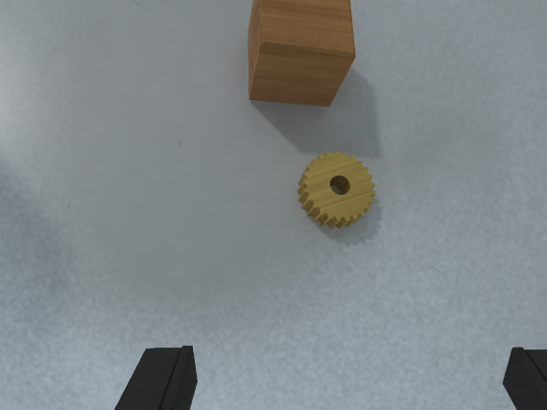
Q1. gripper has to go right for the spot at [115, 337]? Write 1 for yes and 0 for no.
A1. 0

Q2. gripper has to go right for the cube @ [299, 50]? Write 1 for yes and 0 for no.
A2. 0

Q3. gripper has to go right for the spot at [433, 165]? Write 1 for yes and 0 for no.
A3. 1

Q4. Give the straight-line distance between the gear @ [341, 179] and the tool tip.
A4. 8.8 centimeters, roughly.

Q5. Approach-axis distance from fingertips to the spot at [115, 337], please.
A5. The spot at [115, 337] is 4.0 centimeters ahead.

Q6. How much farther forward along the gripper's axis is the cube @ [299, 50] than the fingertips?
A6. Roughly 9.0 centimeters.

